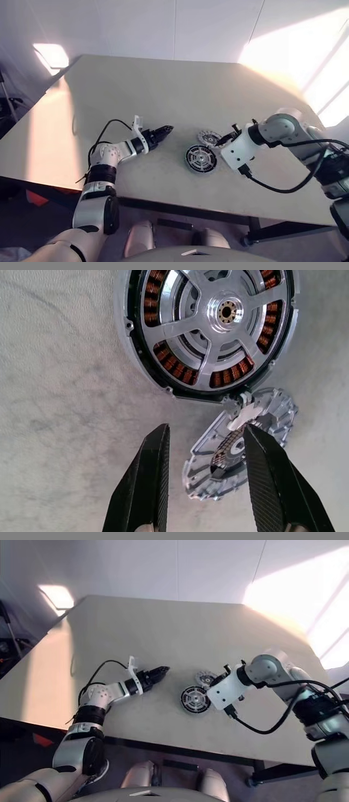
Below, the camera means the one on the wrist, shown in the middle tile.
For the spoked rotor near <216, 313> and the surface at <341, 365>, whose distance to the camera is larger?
the surface at <341, 365>
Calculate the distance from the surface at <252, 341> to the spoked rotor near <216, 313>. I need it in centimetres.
approx. 3.1 cm
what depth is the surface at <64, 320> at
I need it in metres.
approx. 0.115 m
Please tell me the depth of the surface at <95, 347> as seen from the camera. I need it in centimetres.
approx. 12.4 cm
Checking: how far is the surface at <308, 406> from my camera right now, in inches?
approx. 8.3 in
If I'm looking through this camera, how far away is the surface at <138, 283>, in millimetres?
approx. 108 mm
